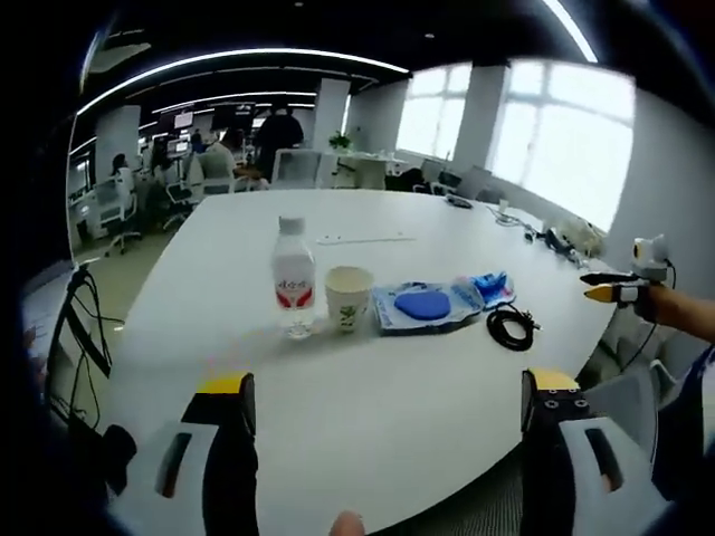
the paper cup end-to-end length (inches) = 4
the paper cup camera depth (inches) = 12
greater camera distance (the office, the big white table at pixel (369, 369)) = office
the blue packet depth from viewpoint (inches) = 19
